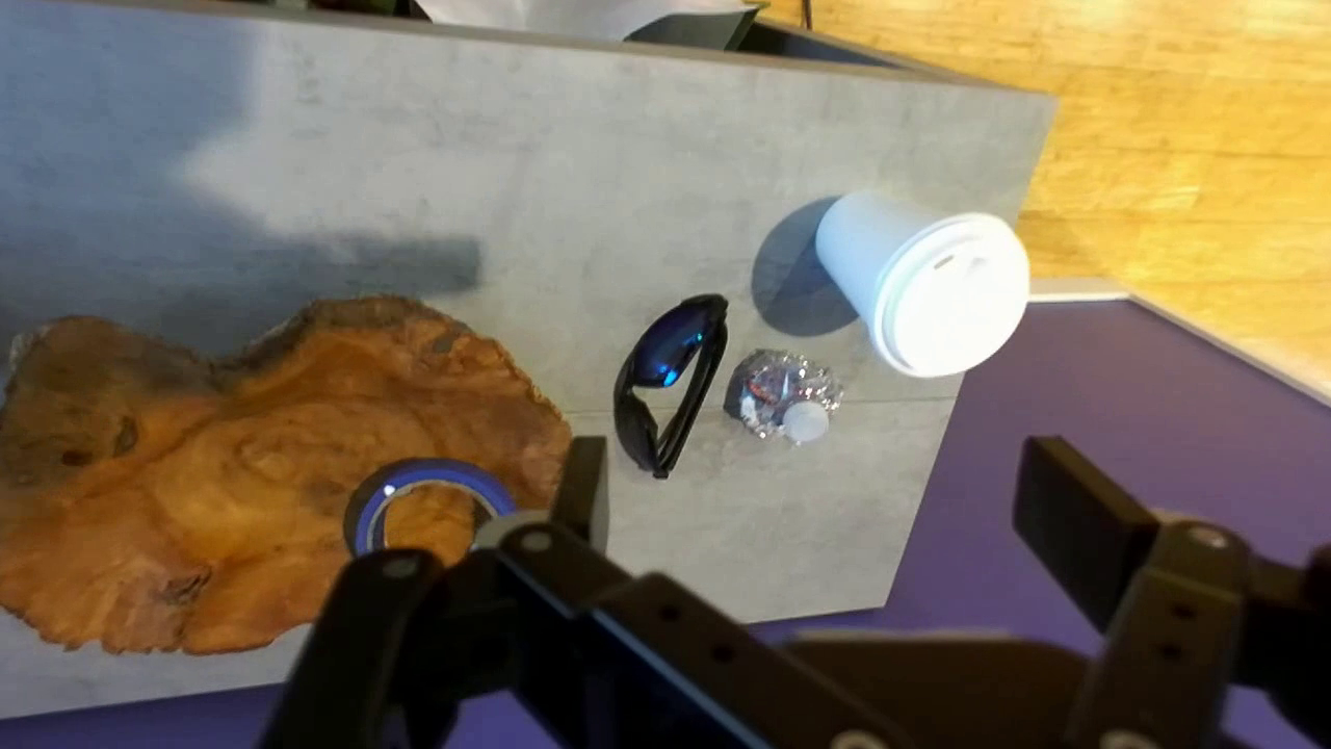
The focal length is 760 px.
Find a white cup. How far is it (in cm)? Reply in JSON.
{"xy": [883, 260], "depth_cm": 39.6}
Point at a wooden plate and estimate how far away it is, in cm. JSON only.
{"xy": [261, 446], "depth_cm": 44.2}
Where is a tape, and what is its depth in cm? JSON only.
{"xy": [447, 474], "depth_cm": 47.9}
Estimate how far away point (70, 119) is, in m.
0.36
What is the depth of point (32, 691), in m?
0.50
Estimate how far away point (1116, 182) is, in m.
1.54
